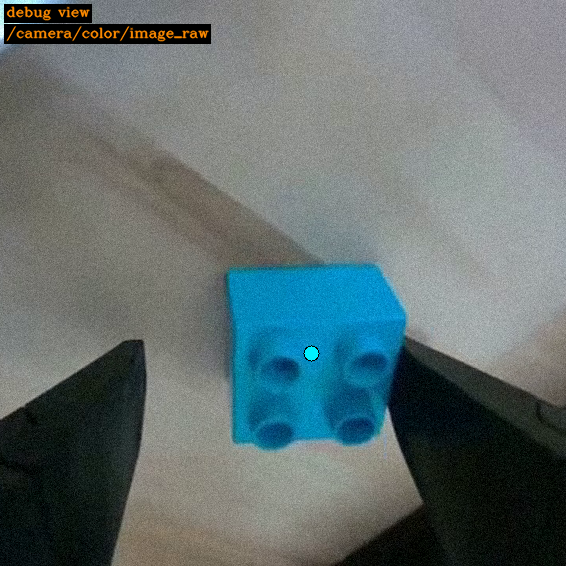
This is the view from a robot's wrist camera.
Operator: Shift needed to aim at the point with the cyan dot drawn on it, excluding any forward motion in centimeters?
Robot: Shift 0.6 cm right and 0.7 cm up.
